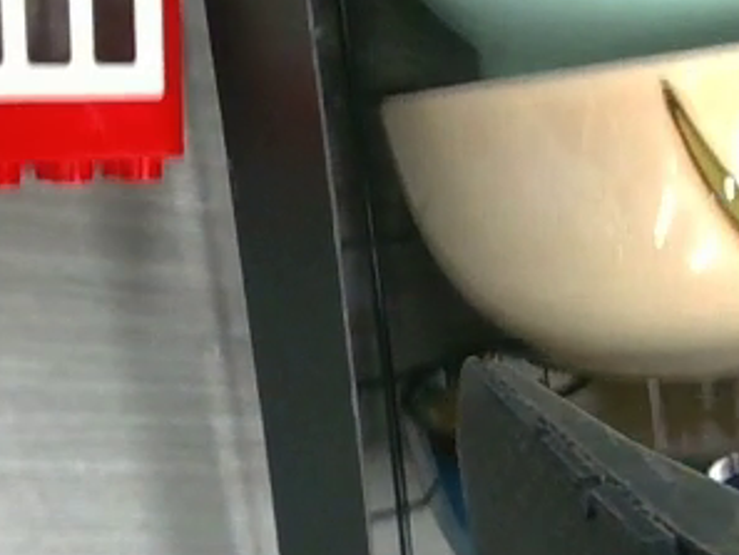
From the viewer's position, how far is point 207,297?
0.272 m

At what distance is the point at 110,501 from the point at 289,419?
5.6 cm

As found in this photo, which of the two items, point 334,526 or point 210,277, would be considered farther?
point 210,277

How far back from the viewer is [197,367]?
273 millimetres

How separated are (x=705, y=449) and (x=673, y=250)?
0.036m

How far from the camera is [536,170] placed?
20.3cm

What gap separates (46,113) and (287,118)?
50mm

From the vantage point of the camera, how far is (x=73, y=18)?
0.215 m

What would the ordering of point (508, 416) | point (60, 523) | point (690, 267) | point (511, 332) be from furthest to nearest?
1. point (60, 523)
2. point (511, 332)
3. point (690, 267)
4. point (508, 416)

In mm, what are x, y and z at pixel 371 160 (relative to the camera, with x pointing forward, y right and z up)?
(288, 0, 31)

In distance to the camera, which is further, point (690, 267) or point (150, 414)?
point (150, 414)

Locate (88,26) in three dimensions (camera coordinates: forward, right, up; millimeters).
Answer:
(216, -58, 52)

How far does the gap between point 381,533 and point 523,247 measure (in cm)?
12.6

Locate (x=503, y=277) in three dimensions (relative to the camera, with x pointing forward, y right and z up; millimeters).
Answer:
(219, 26, 0)

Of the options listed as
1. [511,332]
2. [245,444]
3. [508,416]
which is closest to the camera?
[508,416]

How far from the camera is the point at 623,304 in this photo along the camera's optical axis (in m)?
0.207

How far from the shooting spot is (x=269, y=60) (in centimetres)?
21.8

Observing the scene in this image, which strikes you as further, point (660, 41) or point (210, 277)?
point (210, 277)

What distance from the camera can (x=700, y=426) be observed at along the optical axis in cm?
20.8

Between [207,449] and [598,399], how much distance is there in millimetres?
106

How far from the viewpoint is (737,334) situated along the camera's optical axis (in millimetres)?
210

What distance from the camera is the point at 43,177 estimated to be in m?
0.224

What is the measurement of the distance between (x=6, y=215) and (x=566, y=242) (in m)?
0.128
